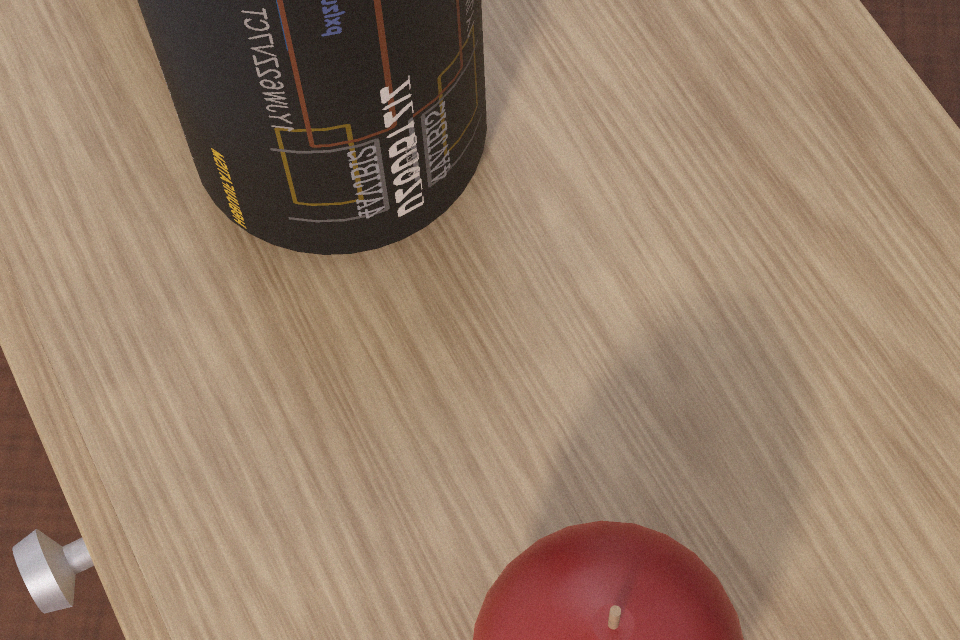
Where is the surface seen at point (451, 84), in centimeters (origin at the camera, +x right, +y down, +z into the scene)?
(-0.7, -6.2, 42.7)

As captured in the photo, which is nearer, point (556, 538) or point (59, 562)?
point (556, 538)

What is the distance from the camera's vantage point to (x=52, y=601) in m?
0.521

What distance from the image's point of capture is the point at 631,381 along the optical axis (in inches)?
17.98

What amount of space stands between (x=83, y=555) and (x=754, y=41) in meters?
0.269

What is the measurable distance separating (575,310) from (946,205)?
11.5 cm

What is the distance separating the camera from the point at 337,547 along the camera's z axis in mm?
438

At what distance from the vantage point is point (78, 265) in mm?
478

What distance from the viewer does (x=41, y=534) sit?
528 mm

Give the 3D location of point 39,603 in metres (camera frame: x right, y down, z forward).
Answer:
(-0.141, 0.090, 0.520)

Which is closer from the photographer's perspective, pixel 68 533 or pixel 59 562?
pixel 59 562

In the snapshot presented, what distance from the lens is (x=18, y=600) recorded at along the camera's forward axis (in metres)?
0.619

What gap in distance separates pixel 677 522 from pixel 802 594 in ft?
0.123

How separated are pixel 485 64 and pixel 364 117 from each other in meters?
0.103

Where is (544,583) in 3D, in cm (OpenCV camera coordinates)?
(1.5, 6.0, 37.4)

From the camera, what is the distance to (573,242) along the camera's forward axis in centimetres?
47.7

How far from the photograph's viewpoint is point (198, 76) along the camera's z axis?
40.4cm

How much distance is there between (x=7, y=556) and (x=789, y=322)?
328 mm

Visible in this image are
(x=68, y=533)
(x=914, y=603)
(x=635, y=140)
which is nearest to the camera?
(x=914, y=603)

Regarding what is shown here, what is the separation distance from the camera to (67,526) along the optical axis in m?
0.632

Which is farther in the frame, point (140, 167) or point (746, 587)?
point (140, 167)

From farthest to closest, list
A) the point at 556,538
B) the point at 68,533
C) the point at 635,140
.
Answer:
the point at 68,533 > the point at 635,140 > the point at 556,538

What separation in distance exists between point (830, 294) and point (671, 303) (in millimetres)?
46
